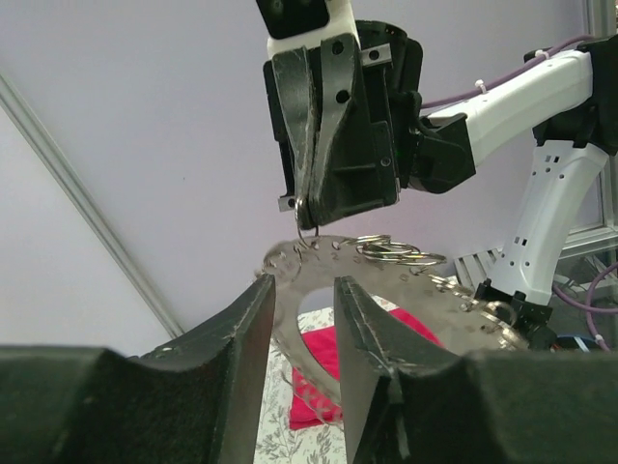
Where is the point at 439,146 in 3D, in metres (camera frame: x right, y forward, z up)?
(0.109, 0.317, 0.077)

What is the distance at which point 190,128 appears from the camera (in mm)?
753

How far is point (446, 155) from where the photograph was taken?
0.322 meters

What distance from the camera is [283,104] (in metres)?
0.207

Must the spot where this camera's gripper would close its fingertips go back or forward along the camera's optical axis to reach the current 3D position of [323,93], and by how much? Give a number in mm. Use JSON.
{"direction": "forward", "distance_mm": 50}

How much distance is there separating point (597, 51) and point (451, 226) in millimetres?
446

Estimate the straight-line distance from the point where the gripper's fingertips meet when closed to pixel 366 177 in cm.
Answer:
9.3

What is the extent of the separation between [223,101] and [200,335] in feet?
2.332

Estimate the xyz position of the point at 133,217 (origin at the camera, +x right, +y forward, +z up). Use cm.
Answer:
(-41.3, 86.8, 4.5)

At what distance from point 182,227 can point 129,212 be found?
0.419 ft

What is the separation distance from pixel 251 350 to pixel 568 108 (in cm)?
44.3

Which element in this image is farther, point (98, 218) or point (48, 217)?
point (98, 218)

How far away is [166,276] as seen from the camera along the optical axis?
36.97 inches

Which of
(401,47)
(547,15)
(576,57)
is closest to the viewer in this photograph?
(401,47)

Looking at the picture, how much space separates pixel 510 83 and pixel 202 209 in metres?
0.650

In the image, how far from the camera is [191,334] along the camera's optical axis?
8.7 centimetres

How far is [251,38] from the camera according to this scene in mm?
663

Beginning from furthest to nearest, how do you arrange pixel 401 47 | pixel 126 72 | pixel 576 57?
1. pixel 126 72
2. pixel 576 57
3. pixel 401 47

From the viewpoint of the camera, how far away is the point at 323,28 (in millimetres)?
228

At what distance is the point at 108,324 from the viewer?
83.3cm

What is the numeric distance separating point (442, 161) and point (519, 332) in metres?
0.247

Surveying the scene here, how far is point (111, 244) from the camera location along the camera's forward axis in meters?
0.884

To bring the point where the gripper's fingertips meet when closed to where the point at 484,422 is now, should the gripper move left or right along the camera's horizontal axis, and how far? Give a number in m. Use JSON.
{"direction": "right", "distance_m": 0.019}

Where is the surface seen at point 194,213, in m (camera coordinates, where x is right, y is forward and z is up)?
(-0.262, 0.844, 0.054)

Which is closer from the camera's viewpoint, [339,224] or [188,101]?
[188,101]

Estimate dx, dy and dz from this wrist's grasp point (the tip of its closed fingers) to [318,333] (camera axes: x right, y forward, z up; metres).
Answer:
(0.017, 0.592, -0.172)
